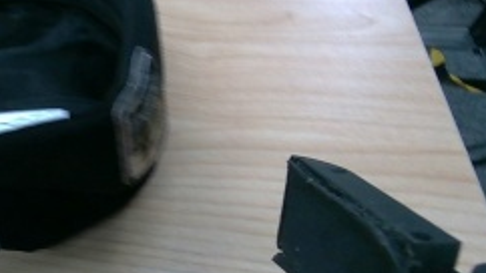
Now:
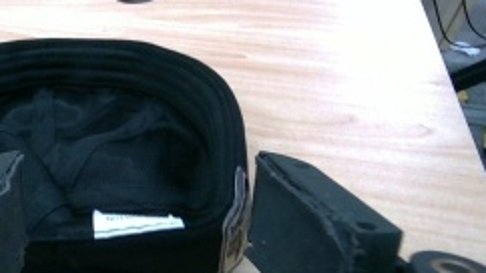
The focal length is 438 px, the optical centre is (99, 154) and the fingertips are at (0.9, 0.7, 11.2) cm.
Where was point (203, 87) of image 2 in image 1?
out of view
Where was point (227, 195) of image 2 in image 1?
[122, 78]
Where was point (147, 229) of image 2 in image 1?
[22, 125]
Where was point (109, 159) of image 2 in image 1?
[13, 73]
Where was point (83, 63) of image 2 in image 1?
out of view
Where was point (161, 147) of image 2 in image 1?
[77, 59]
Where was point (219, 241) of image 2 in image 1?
[112, 132]
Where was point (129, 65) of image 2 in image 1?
out of view
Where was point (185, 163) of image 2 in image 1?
[104, 72]
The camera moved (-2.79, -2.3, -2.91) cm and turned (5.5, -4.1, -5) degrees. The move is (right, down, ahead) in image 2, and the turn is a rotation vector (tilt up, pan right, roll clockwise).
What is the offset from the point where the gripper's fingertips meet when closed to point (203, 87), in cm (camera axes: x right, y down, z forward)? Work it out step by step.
Same point in image 1: out of view, so can't triangulate
Estimated depth ≈ 24.1 cm
Right of the camera = (x - centre x) · depth / focal length = (203 - 99) · 24.1 / 438 = 5.7 cm
Down from the camera = (y - centre y) · depth / focal length = (87 - 154) · 24.1 / 438 = -3.7 cm
Offset = (right, down, depth) - fingertips = (5.7, -3.7, 24.1) - (0.9, 0.7, 11.2) = (4.8, -4.4, 12.9) cm
Between the fingers? no
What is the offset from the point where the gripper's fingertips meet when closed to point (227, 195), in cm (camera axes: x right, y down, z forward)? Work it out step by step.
Same point in image 1: (122, 78)
Lens distortion: small
Without the rotation = (122, 78) rotated by (-5.5, 4.1, 5) degrees = (158, 124)
Disparity in y = 124 - 195 = -71 px
Pixels from centre = 124 - 154 = -30 px
Depth = (focal length · move down - pixels from centre · move ahead) / disparity = (438 · (-2.3) - (-30) · (-2.91)) / (-71) = (-1007.4 - 87.3) / (-71) = -1094.7 / (-71) = 15.4 cm
Right of the camera = (x - centre x) · depth / focal length = (227 - 99) · 15.4 / 438 = 4.5 cm
Down from the camera = (y - centre y) · depth / focal length = (195 - 154) · 15.4 / 438 = 1.4 cm
Offset = (right, down, depth) - fingertips = (4.5, 1.4, 15.4) - (0.9, 0.7, 11.2) = (3.6, 0.7, 4.2) cm
Between the fingers? no
